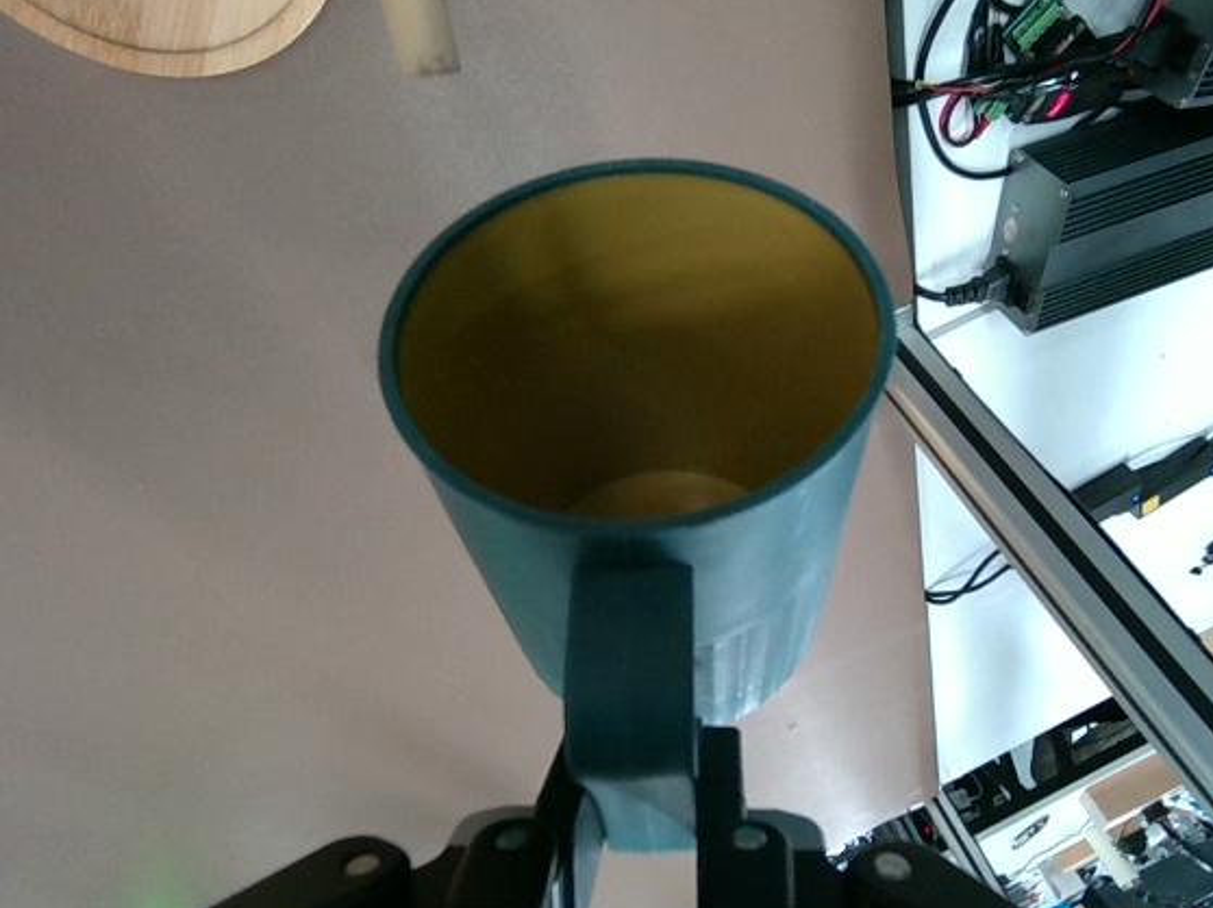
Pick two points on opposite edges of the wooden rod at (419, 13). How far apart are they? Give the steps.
Actual span ≈ 2.5 cm
Edge pixels: (385, 21), (444, 8)
Span in the image = sqrt((444 - 385)^2 + (21 - 8)^2) = 60 px
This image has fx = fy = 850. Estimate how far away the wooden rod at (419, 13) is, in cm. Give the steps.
Distance from the camera = focal length * actual span / span in the image = 850 * 2.5 / 60 = 35.4 cm
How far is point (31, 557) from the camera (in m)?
0.464
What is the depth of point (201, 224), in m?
0.377
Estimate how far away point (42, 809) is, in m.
0.620
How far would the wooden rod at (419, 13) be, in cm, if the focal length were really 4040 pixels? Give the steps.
Distance from the camera = focal length * actual span / span in the image = 4040 * 2.5 / 60 = 168.3 cm
